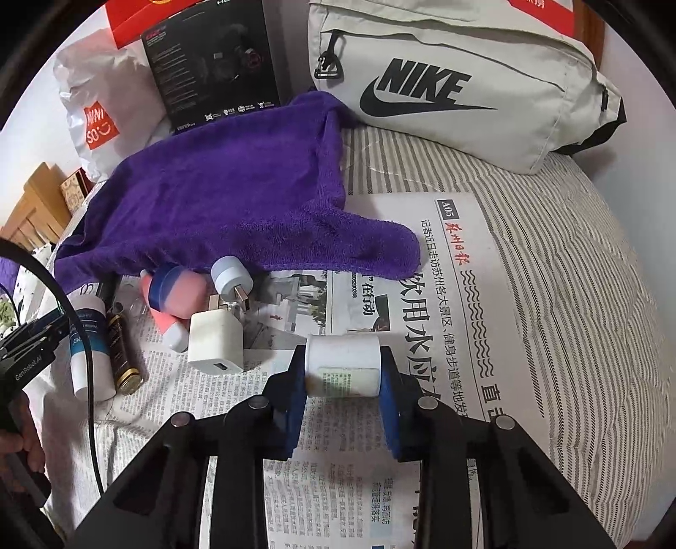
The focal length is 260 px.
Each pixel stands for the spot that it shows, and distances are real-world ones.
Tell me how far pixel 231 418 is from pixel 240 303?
10.4 centimetres

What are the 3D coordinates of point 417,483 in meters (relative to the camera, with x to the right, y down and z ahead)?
(0.038, 0.100, 0.102)

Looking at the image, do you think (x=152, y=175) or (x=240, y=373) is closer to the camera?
(x=240, y=373)

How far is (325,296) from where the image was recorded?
16.4cm

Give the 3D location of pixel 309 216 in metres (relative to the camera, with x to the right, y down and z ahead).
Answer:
(-0.019, -0.041, 0.146)

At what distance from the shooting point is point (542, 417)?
0.361 feet

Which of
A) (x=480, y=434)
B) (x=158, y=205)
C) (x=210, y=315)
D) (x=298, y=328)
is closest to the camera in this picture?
(x=480, y=434)

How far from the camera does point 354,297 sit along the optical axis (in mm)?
161

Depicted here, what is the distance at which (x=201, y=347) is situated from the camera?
0.409ft

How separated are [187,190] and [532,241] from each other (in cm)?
34.4

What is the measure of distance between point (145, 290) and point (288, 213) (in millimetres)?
128

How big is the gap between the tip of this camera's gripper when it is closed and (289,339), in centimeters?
4.0

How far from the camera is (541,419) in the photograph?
10.9 cm

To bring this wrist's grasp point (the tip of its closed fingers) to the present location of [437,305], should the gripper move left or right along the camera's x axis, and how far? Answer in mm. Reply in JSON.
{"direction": "right", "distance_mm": 56}

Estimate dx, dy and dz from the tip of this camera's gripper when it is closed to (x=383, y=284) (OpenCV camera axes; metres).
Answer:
(0.024, -0.039, 0.035)

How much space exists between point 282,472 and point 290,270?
0.128m

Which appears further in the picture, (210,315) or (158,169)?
(158,169)

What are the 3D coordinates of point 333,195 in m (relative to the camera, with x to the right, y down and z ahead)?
(-0.006, -0.059, 0.158)

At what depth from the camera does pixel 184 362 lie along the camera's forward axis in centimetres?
14.7

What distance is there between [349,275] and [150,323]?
0.161m

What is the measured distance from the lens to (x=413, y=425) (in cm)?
6.7

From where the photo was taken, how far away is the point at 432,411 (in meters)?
0.068

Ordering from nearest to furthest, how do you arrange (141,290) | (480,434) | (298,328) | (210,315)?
(480,434), (210,315), (298,328), (141,290)

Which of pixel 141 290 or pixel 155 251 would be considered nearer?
pixel 155 251

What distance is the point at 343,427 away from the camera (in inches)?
4.77

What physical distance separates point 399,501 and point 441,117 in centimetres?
31.6

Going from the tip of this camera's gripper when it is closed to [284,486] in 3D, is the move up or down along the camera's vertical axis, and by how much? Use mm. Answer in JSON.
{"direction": "down", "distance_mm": 68}
